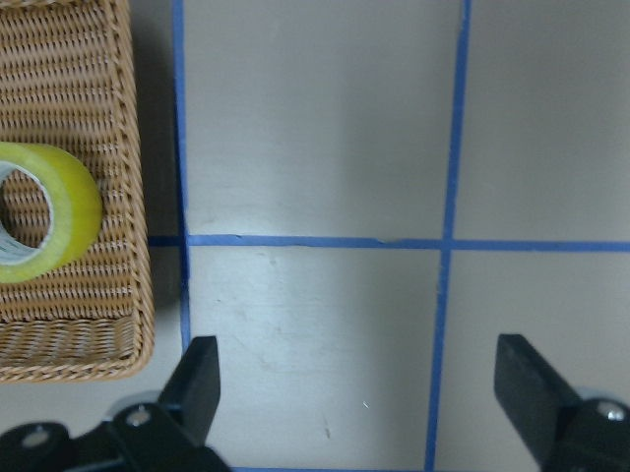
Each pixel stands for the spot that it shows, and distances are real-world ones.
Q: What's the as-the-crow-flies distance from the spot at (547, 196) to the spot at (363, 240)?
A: About 16.7 cm
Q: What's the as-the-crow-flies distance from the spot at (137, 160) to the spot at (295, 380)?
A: About 24.6 cm
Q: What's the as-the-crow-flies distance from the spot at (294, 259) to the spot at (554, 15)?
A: About 30.1 cm
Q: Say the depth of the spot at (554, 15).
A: About 37.9 cm
